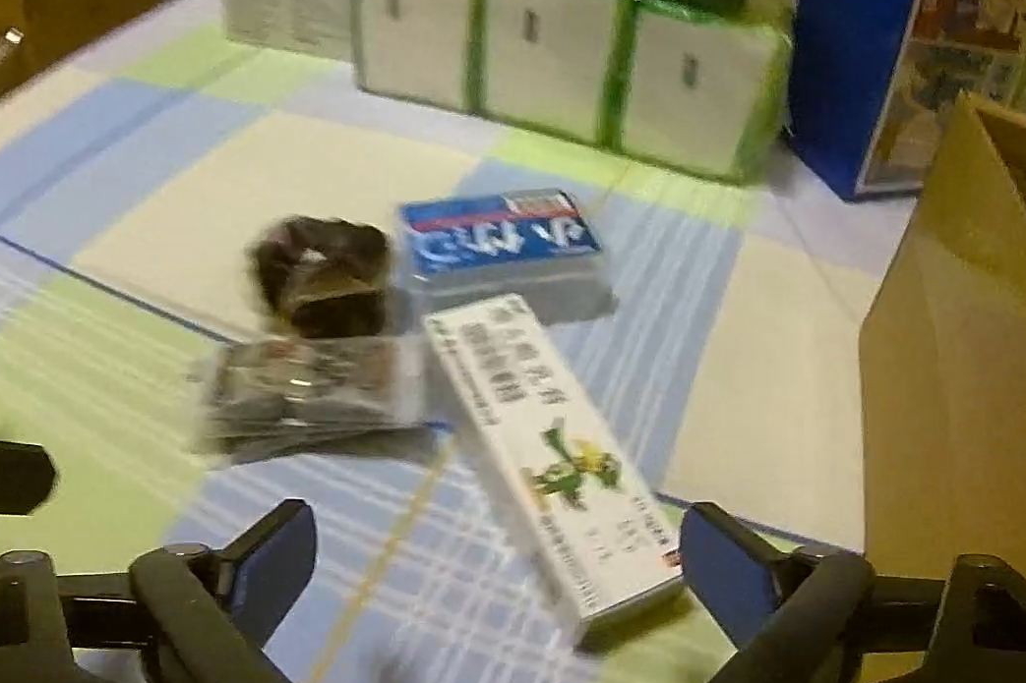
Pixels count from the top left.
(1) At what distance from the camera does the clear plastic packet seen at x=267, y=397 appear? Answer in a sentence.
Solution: I'd say 0.246 metres.
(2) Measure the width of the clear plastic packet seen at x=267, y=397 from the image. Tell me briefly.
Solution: Probably around 0.039 metres.
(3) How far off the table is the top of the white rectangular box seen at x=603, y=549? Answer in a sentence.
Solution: It reaches 0.028 metres.
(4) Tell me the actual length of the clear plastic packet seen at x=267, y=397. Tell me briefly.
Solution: 0.080 metres, roughly.
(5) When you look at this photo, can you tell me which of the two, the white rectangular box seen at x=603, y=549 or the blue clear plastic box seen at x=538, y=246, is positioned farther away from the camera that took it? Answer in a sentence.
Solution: The more distant is the blue clear plastic box.
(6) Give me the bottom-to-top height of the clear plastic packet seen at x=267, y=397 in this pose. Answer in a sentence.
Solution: I'd say 0.021 metres.
